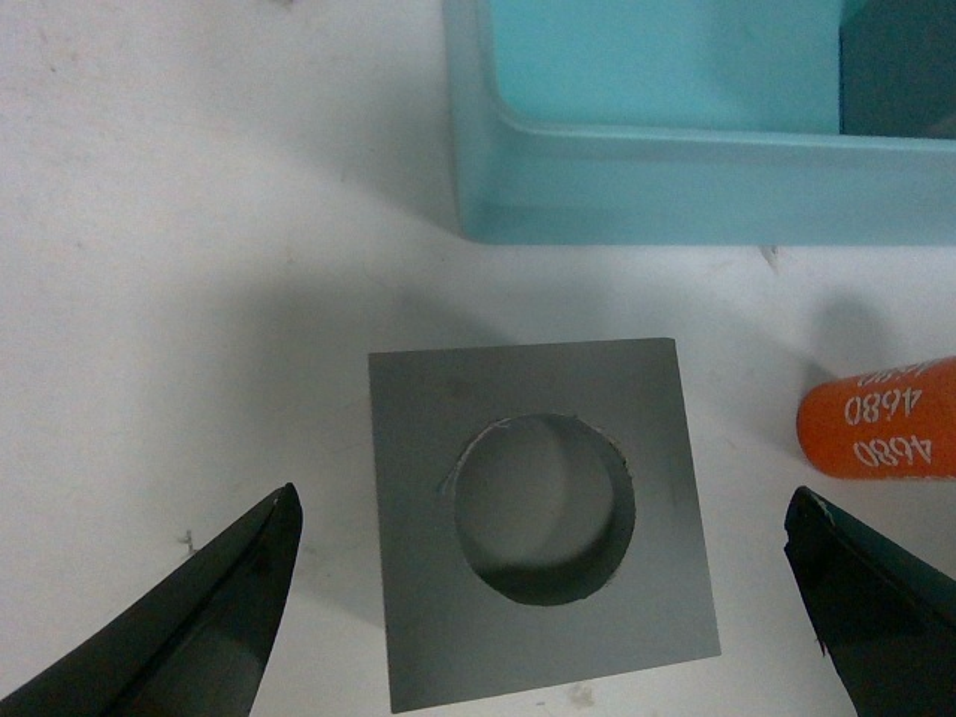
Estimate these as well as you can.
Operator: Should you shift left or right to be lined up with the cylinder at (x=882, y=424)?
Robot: Right.
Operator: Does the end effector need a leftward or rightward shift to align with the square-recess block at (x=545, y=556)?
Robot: Right.
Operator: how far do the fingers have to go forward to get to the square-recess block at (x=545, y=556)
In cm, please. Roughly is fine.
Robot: 4 centimetres.
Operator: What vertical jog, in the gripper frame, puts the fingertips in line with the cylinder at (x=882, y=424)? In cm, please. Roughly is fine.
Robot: Down: 6 centimetres.
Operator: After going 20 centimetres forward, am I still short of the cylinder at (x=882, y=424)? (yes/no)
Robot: No.
